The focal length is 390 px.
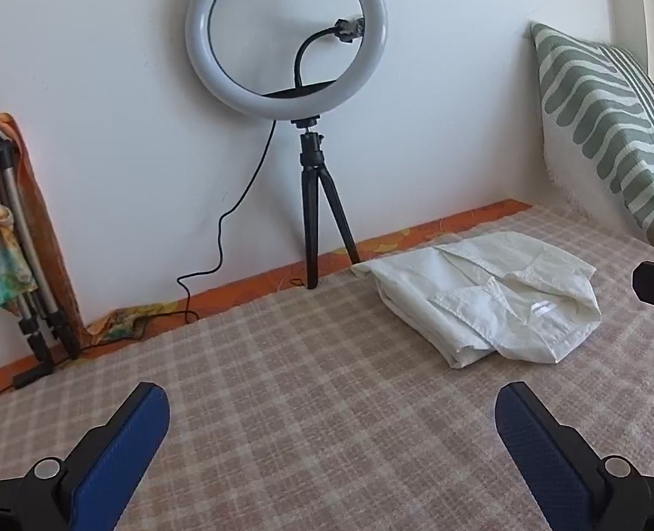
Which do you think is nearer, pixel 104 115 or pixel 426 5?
pixel 104 115

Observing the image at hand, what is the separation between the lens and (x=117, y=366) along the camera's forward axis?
15.69 inches

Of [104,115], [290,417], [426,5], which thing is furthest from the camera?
[426,5]

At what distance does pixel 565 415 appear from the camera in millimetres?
260

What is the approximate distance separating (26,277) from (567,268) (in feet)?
2.142

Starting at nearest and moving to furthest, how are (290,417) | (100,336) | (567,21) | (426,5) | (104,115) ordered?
(290,417) < (104,115) < (100,336) < (426,5) < (567,21)

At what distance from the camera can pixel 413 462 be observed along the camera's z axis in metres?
0.249

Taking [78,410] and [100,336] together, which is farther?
[100,336]

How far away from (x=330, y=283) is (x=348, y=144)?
21.2 cm

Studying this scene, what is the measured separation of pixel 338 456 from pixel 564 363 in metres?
0.233

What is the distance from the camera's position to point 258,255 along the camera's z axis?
0.562 meters

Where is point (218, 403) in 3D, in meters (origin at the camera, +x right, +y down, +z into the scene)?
(-0.102, 0.128, 0.335)

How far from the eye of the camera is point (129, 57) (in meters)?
0.378

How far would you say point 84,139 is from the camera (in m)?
0.390

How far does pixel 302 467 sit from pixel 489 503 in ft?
0.451

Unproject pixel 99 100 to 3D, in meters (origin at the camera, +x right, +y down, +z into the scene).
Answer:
(-0.277, -0.201, 0.381)

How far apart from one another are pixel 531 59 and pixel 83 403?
97.6 cm

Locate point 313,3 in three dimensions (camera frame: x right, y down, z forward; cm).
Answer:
(-2.0, -36.3, 44.8)

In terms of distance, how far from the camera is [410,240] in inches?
24.74

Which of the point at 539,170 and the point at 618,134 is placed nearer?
the point at 618,134

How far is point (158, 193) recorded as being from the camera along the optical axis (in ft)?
1.516

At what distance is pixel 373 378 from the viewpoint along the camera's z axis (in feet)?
1.120
